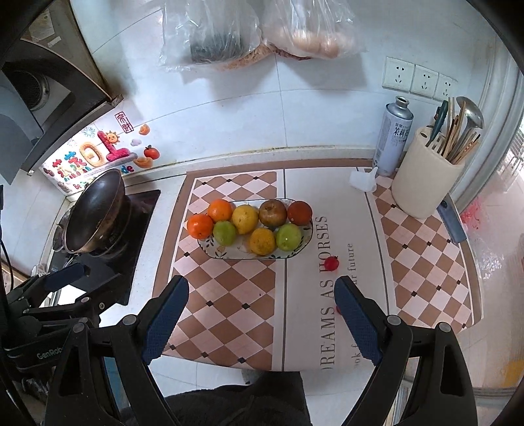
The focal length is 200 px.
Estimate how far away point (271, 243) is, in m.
0.42
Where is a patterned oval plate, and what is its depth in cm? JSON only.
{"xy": [226, 254], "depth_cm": 46.1}
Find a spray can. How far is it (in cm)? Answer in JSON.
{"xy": [393, 134], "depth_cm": 39.6}
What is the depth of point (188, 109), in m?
0.46
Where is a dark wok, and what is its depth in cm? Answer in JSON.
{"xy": [95, 213], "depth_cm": 55.2}
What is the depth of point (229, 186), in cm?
59.0
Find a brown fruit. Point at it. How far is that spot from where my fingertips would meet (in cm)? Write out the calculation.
Where the fingertips would meet: pixel (262, 278), depth ≈ 12.9 cm
Brown fruit: pixel (272, 213), depth ≈ 43.9 cm
Forward = object depth - fingertip depth = 43.9 - 12.9 = 31.0 cm
Right of the fingertips ≈ 2.5 cm
Down from the fingertips ≈ -5.6 cm
Straight-line distance = sqrt(forward^2 + right^2 + down^2) = sqrt(31.0^2 + 2.5^2 + (-5.6)^2) = 31.6 cm
